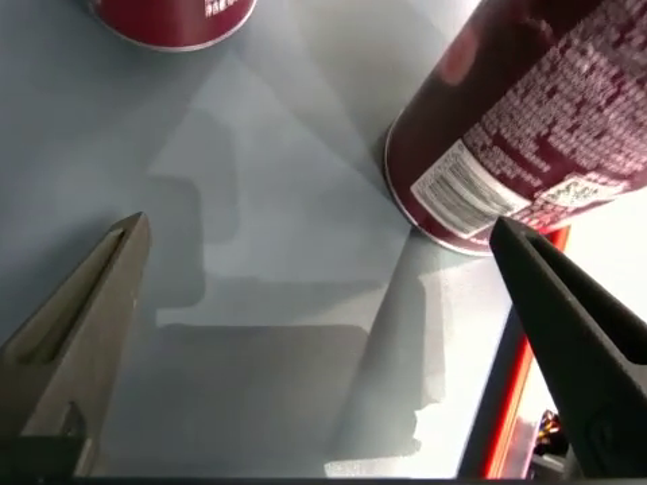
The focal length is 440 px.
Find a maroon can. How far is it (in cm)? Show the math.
Location: (178, 26)
Edges: (107, 25), (241, 25)
Span in the image = 241 - 107 = 134 px
Physical span ≈ 4.8 cm
Distance from the camera = focal length × physical span / span in the image = 440 × 4.8 / 134 = 15.8 cm
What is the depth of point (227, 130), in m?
0.159
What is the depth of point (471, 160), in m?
0.117
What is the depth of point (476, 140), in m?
0.112
